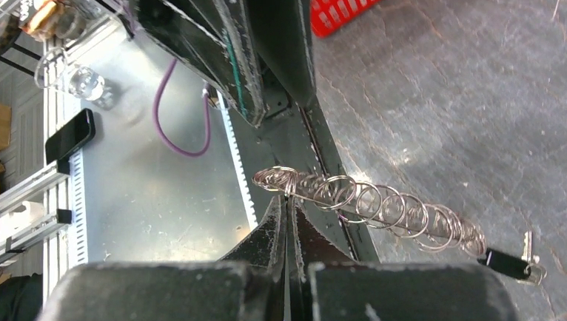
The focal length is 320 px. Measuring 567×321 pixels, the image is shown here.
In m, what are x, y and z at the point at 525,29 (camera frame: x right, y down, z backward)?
(0.290, -0.158, -0.375)

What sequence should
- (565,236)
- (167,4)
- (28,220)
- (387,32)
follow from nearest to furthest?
(167,4)
(565,236)
(387,32)
(28,220)

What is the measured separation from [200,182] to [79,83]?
38.3 cm

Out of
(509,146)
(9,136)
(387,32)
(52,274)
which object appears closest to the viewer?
(509,146)

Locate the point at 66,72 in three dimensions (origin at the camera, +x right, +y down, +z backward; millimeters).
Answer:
(-519, -211, -771)

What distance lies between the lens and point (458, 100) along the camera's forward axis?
387 mm

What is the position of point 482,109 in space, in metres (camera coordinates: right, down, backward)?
(0.237, -0.060, -0.372)

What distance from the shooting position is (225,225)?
0.478 m

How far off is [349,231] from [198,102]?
34.6 cm

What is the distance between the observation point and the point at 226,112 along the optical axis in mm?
536

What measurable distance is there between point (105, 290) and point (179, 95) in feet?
1.974

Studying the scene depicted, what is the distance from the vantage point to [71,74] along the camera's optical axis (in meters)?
0.677

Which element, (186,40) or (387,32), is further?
(387,32)

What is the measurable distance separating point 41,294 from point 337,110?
74.5 centimetres

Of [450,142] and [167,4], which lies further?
[450,142]

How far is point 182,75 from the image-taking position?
605 mm

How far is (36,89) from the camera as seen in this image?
2464 mm

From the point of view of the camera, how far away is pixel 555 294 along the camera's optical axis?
0.302m

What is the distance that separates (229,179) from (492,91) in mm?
373

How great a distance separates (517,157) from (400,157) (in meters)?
0.123

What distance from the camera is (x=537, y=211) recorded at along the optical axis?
1.065 feet

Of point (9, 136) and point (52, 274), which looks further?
point (9, 136)

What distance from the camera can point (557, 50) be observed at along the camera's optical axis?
0.355 meters
